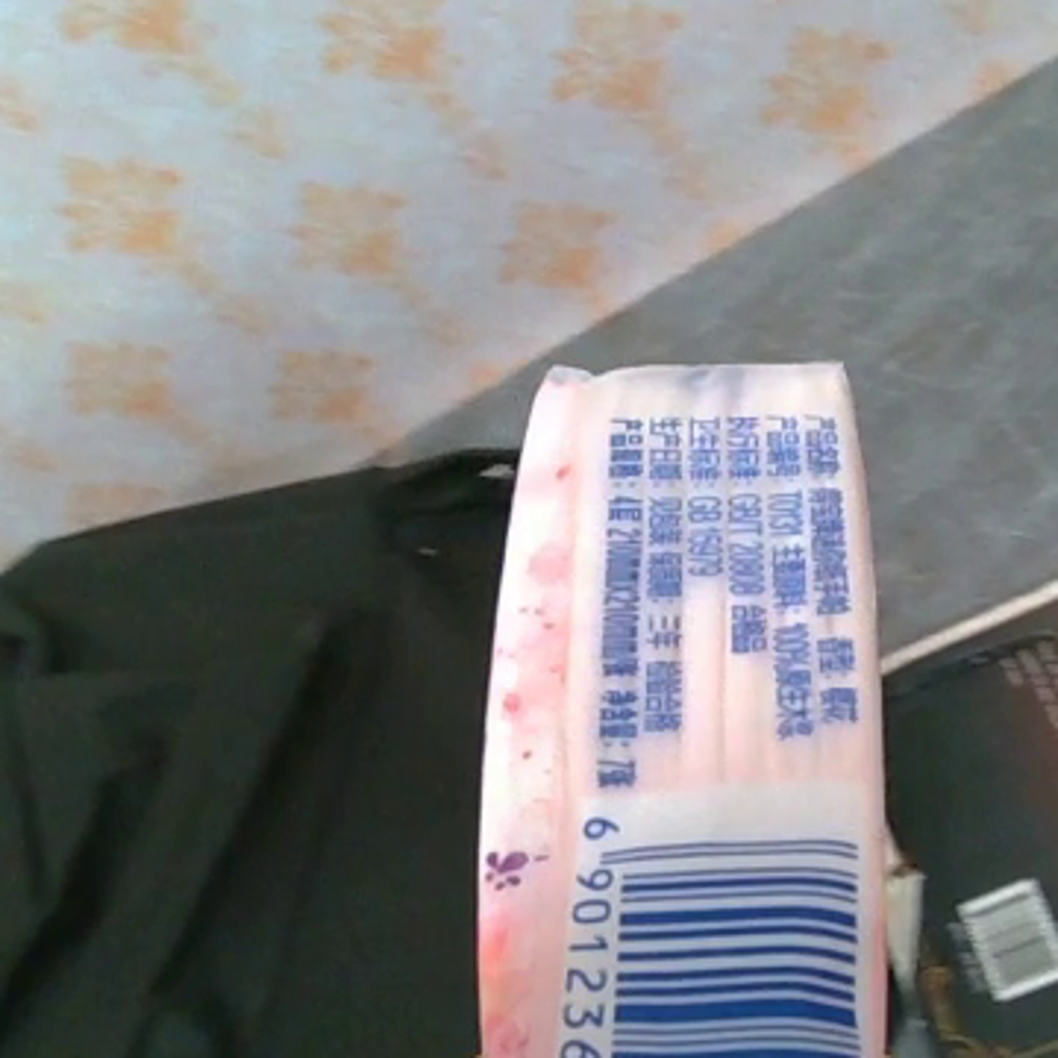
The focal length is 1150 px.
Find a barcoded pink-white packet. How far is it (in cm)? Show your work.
Position in the image: (686, 759)
Edges: (482, 881), (878, 876)
Apparent size = √((878 − 482)² + (881 − 876)²) = 396 px
Real size ≈ 2.2 cm
Distance from the camera = focal length × real size ÷ apparent size = 1150 × 2.2 ÷ 396 = 6.4 cm
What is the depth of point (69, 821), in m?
0.396
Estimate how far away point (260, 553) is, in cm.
46.7
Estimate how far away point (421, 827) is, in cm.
36.5
